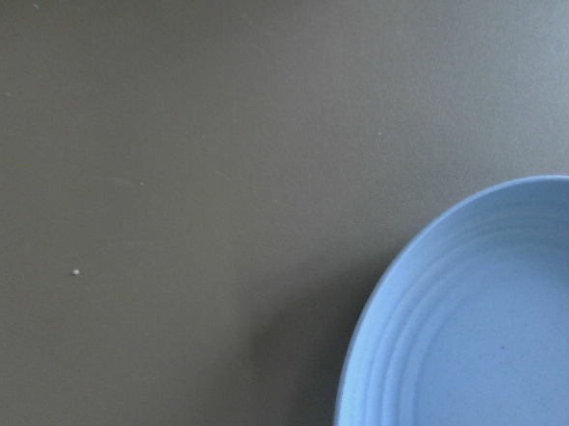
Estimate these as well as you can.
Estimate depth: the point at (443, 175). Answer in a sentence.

The depth is 23.2 cm.

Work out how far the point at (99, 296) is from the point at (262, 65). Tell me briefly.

Close to 13.2 cm.

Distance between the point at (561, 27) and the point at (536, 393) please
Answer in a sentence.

My estimate is 20.9 cm.

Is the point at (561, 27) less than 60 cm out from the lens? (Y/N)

Y.

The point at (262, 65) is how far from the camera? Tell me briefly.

Roughly 22.4 cm.

